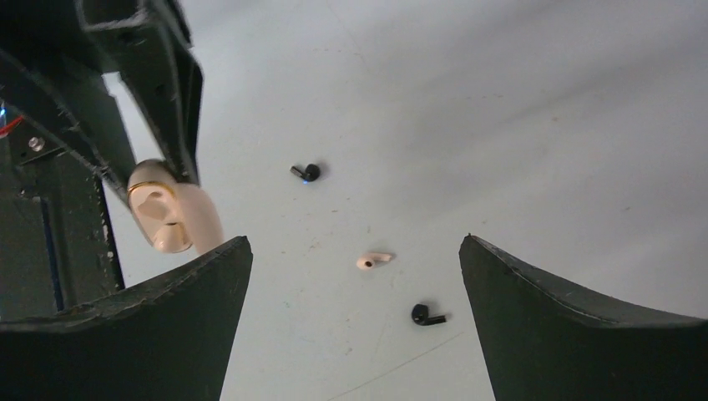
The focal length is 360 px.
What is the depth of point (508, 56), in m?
0.37
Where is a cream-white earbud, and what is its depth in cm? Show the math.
Pixel: (173, 208)
Opposite edges: (140, 227), (202, 190)
Apparent span = sqrt((202 - 140)^2 + (227 - 190)^2) = 72 px
Actual span: about 3.4 cm
Depth = focal length * actual span / apparent span = 360 * 3.4 / 72 = 17.0 cm
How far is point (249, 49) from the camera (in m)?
0.40
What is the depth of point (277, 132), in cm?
37.5
